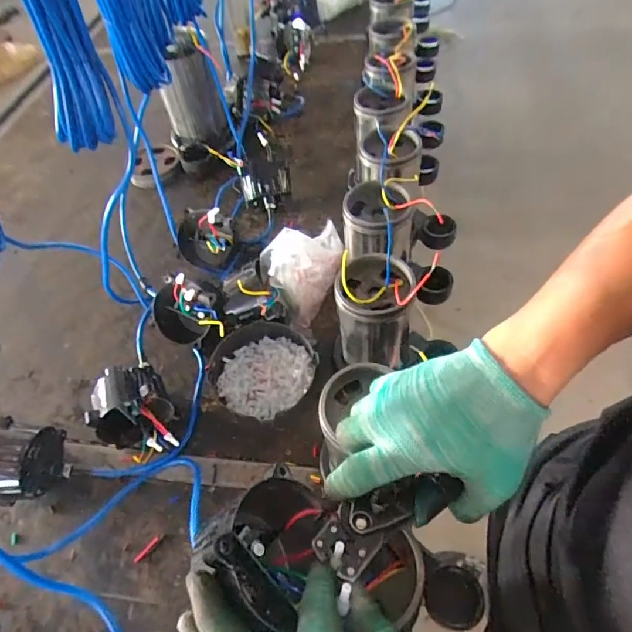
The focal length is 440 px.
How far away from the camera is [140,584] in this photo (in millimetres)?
503

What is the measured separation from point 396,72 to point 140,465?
28.19 inches

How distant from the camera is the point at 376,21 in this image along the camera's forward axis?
91.7cm

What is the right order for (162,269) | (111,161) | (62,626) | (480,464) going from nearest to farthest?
(480,464) → (62,626) → (162,269) → (111,161)

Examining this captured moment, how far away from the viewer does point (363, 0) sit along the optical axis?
1365mm

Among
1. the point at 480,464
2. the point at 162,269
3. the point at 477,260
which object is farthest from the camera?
the point at 477,260

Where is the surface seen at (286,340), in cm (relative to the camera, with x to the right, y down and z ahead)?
(-4.2, 3.6, 64.1)

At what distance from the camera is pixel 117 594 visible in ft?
1.635

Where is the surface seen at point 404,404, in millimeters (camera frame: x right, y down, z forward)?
(63, 63, 312)

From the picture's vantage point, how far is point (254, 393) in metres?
0.609

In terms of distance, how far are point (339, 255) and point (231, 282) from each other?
0.611 ft

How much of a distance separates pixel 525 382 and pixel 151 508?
0.470m

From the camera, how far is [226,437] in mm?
590

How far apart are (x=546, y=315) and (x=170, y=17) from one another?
2.456ft

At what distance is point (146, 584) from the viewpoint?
1.648ft

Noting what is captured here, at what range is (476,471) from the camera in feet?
0.963

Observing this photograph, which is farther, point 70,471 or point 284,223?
point 284,223

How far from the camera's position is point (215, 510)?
541mm

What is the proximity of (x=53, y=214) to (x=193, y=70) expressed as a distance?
41.6 centimetres

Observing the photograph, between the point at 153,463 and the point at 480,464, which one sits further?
the point at 153,463

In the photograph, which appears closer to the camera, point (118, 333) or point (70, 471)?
point (70, 471)

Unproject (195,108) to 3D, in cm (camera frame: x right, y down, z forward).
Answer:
(-24.3, -41.9, 88.8)

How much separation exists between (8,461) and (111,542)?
0.154 metres
